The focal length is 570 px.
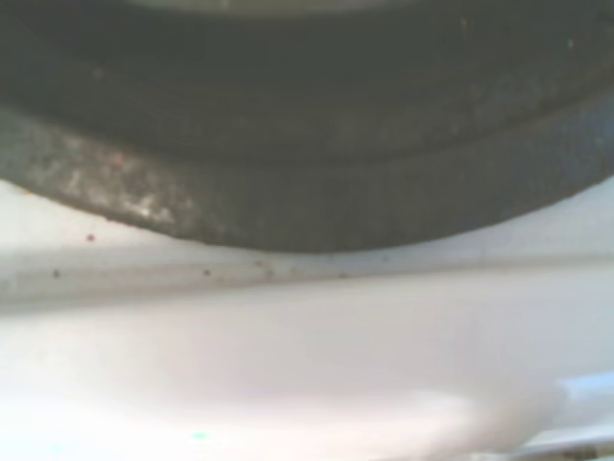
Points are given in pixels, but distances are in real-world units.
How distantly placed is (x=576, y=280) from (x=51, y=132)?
92mm

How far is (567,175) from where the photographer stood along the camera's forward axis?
3.99 inches

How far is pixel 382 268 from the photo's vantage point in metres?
0.104

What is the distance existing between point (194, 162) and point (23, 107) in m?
0.030

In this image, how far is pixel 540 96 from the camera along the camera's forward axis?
0.104 m

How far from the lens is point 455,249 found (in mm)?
105

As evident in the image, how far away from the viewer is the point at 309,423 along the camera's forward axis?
0.096m

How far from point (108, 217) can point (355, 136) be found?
0.150 feet

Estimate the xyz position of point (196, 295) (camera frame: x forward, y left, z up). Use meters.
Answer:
(0.095, 0.020, -0.010)

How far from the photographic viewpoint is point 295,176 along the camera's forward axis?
0.326 feet

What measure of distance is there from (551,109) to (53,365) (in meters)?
0.094

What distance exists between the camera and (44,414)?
0.092m

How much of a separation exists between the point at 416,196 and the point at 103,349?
0.057m

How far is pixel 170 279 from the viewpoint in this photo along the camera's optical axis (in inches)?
4.04

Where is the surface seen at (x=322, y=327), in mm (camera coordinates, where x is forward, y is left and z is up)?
(95, -1, -16)

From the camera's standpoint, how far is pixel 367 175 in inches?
3.92

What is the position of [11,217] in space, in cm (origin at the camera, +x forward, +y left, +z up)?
(10.2, 5.3, 0.3)

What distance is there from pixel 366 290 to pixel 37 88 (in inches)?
2.60
